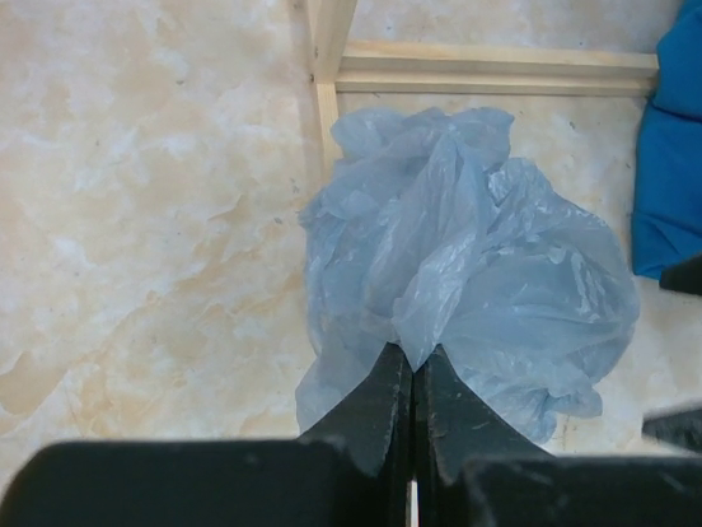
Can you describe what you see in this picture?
My dark gripper is at a crumpled, translucent bluish-grey plastic bag on a beige marbled surface, with pale wooden strips and some blue fabric nearby.
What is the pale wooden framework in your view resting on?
It is resting on a beige, marble-patterned surface.
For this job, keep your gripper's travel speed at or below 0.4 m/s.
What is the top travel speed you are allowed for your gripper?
The top travel speed allowed is 0.4 m/s.
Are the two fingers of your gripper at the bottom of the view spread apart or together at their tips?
The finger tips are together.
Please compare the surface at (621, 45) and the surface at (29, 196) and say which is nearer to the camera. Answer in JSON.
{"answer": "surface at (29, 196)"}
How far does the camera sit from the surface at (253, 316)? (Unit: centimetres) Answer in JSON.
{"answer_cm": 34.4}
